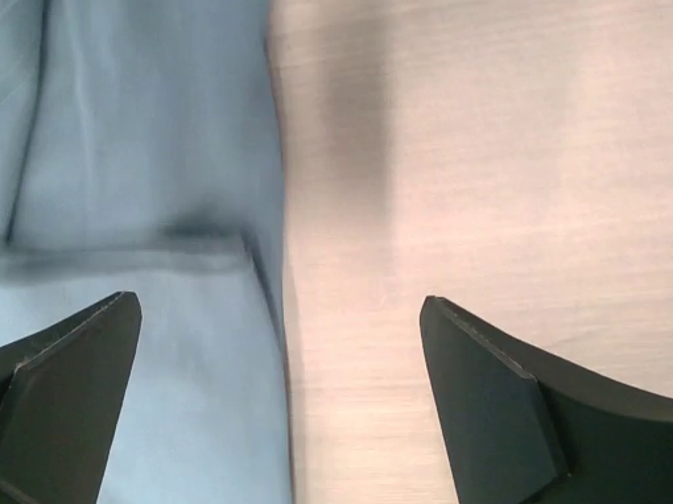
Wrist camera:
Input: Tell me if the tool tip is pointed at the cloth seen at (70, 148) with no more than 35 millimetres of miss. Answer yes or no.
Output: no
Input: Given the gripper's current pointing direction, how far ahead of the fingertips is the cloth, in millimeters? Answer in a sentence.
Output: Looking down the gripper's axis, the fingertips are behind the cloth by 75 millimetres.
